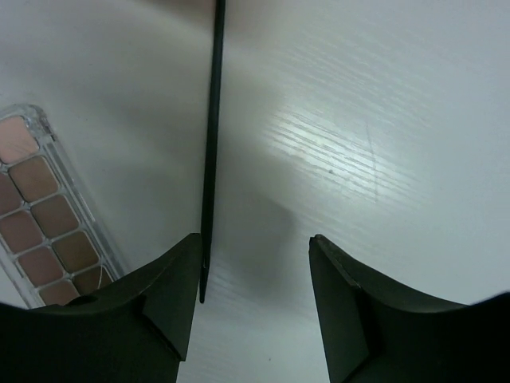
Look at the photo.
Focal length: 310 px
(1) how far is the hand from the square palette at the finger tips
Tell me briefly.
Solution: Close to 11 centimetres.
